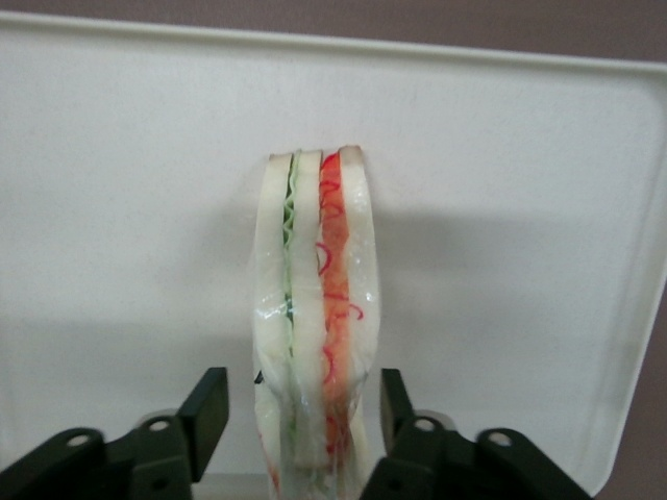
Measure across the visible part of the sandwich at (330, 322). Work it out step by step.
Physical span ≈ 4.6 cm
Opposite edges: (253, 322), (379, 322)
Span in the image = 379 - 253 = 126 px
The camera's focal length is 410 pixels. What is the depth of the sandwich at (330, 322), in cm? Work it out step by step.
Depth = focal length · physical span / span in the image = 410 · 4.6 / 126 = 15.0 cm
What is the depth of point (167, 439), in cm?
10.7
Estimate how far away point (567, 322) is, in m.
0.235
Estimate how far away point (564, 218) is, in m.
0.218
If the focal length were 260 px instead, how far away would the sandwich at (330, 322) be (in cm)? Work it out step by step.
Depth = focal length · physical span / span in the image = 260 · 4.6 / 126 = 9.5 cm
